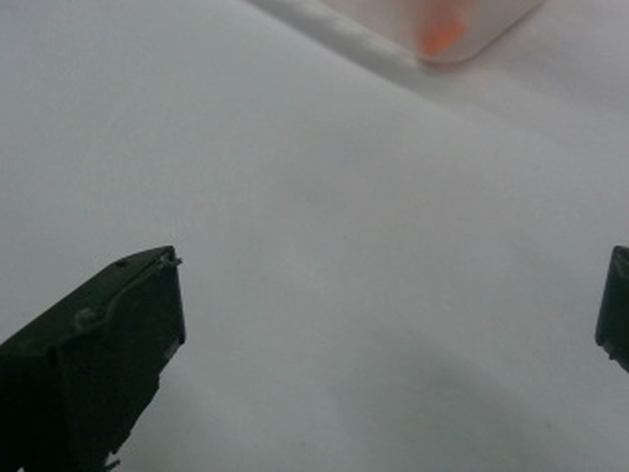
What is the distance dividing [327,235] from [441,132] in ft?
0.242

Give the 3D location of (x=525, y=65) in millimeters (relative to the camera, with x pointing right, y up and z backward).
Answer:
(108, 87, -210)

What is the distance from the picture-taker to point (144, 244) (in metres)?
0.170

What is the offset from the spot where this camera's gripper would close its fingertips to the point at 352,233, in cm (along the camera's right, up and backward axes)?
(-0.3, 0.8, -5.4)

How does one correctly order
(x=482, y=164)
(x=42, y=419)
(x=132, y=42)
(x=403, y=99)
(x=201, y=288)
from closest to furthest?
(x=42, y=419), (x=201, y=288), (x=482, y=164), (x=403, y=99), (x=132, y=42)

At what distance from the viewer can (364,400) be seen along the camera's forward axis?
0.134 m

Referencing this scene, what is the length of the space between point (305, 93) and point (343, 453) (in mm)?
158

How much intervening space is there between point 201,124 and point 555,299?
0.166 meters

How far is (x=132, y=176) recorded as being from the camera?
18.8cm

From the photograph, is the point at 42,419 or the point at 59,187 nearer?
the point at 42,419

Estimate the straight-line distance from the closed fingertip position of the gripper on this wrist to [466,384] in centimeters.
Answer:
5.6

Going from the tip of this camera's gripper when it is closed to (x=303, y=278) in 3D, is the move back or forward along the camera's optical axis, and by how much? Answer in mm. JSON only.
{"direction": "forward", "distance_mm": 46}

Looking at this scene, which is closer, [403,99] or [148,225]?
[148,225]

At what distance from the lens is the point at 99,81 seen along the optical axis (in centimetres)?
22.2

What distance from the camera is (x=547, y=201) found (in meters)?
0.166

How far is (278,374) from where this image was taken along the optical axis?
0.459 feet

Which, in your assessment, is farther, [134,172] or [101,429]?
[134,172]

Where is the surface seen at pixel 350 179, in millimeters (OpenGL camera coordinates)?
(15, 23, -179)

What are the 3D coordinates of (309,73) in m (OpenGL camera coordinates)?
(-0.002, 0.082, -0.216)

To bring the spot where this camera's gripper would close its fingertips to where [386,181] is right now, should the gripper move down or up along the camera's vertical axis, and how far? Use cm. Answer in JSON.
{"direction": "up", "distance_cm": 2.9}

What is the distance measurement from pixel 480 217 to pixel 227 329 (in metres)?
0.105

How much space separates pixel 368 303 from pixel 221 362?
0.053 metres

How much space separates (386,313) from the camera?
5.81 inches

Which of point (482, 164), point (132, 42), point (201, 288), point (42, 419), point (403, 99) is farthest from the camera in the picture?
point (132, 42)

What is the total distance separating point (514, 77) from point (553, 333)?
0.132m

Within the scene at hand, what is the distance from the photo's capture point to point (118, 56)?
0.232 m

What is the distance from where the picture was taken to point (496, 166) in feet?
0.583
